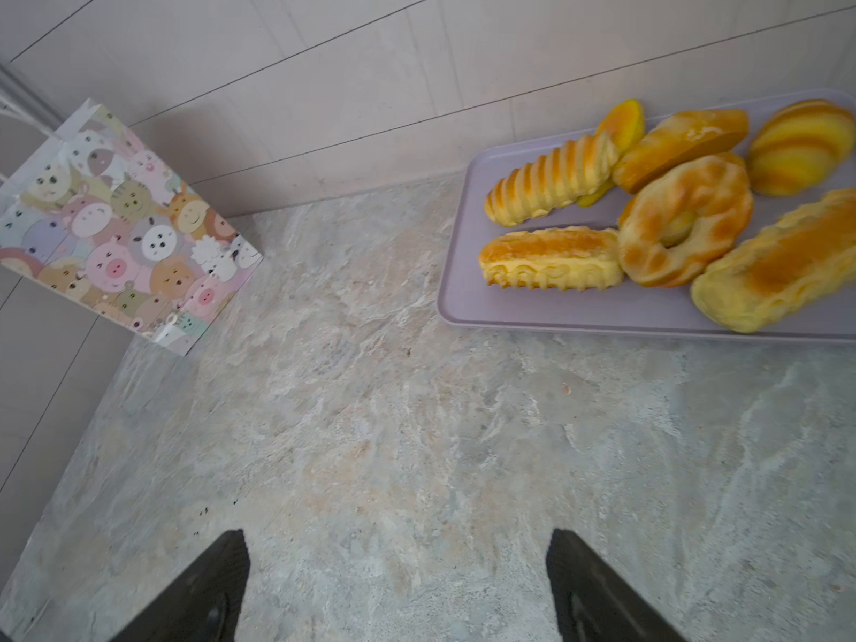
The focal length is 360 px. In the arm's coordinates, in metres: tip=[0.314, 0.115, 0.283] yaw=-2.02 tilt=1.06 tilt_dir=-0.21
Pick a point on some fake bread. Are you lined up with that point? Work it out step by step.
Fake bread: pixel (700, 189)
Going straight down, the gripper lands at: (514, 571)
Offset right in the image ≈ 0.200 m
Offset up in the image ≈ 0.245 m
Image right, in the arm's axes = (cos(yaw), sin(yaw)) = (cos(-2.02), sin(-2.02)) = (-0.434, -0.901)
Image up, in the arm's axes = (-sin(yaw), cos(yaw)) = (0.901, -0.434)
Move = offset right · image right + offset up · image up = 0.200 · (-0.434, -0.901) + 0.245 · (0.901, -0.434) = (0.134, -0.287) m
Goal = tip + move = (0.314, 0.115) + (0.134, -0.287) = (0.448, -0.172) m
Distance to move = √(0.134² + (-0.287)²) = 0.317 m
Lined up (within 0.02 m)? 0.317 ≥ 0.02, so no
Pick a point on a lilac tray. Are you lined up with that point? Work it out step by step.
Lilac tray: pixel (566, 311)
Going straight down, the gripper lands at: (514, 571)
Offset right in the image ≈ 0.093 m
Offset up in the image ≈ 0.221 m
Image right, in the arm's axes = (cos(yaw), sin(yaw)) = (cos(-2.02), sin(-2.02)) = (-0.434, -0.901)
Image up, in the arm's axes = (-sin(yaw), cos(yaw)) = (0.901, -0.434)
Move = offset right · image right + offset up · image up = 0.093 · (-0.434, -0.901) + 0.221 · (0.901, -0.434) = (0.159, -0.180) m
Goal = tip + move = (0.314, 0.115) + (0.159, -0.180) = (0.473, -0.065) m
Distance to move = √(0.159² + (-0.180)²) = 0.240 m
Lined up (within 0.02 m)? 0.240 ≥ 0.02, so no
